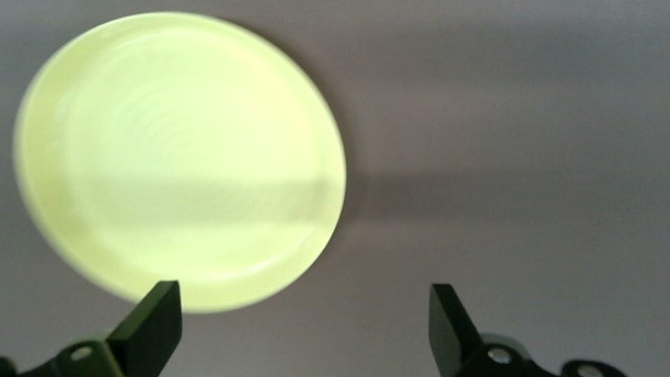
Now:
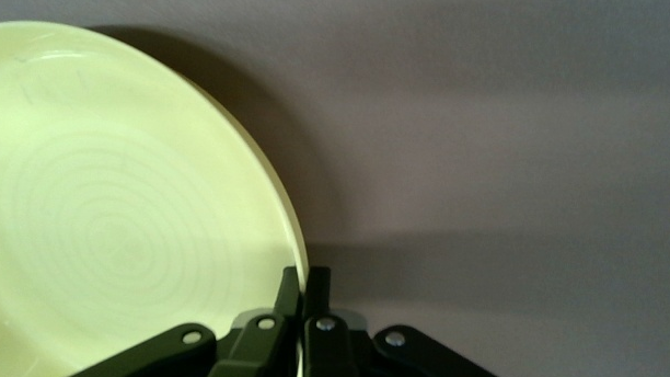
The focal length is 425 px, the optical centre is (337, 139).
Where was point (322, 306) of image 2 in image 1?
on the gripper
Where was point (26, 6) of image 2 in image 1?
out of view
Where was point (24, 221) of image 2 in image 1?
[114, 150]
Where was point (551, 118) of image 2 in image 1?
[473, 77]
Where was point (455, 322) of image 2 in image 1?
[416, 208]
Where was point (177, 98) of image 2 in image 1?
[251, 59]
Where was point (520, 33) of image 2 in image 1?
[457, 28]
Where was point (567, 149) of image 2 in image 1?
[482, 96]
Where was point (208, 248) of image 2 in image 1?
[257, 163]
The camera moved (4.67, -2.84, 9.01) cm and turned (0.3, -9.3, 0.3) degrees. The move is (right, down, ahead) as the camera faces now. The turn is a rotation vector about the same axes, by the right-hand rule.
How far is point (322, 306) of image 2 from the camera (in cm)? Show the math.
In image 1: it moves with the camera, so can't triangulate
Depth ≈ 13.0 cm
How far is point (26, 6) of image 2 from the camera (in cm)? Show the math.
In image 1: out of view, so can't triangulate
Depth ≈ 15.2 cm
